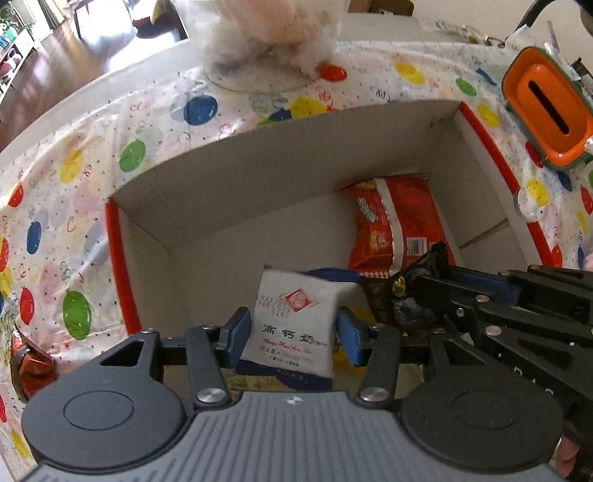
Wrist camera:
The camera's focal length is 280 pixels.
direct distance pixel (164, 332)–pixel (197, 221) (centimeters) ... 9.7
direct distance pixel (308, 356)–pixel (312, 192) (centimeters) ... 15.5
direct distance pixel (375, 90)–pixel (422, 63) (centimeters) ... 14.1
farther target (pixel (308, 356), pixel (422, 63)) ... pixel (422, 63)
